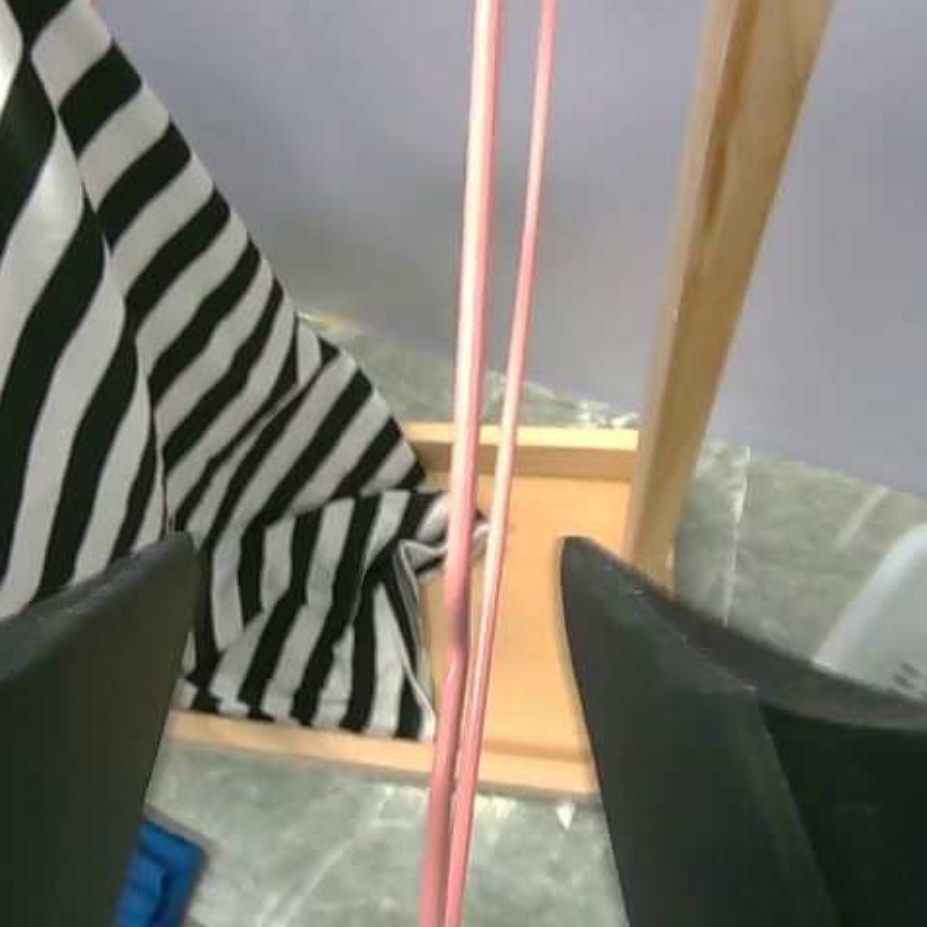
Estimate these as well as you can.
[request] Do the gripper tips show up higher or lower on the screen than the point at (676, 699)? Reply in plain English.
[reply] In the photo, the gripper tips appear higher than the point at (676, 699).
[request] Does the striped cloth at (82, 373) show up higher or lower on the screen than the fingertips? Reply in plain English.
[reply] The striped cloth at (82, 373) is higher in the photo.
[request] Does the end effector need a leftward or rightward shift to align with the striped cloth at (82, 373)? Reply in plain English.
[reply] From the hand's current position, the striped cloth at (82, 373) is to the left.
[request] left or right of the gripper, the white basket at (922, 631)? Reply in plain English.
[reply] Measured against the claw, the white basket at (922, 631) lies right.
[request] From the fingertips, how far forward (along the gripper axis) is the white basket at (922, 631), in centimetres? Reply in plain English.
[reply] Counting only the direction the gripper points, the white basket at (922, 631) is ahead of the jaw tips by 13.1 centimetres.
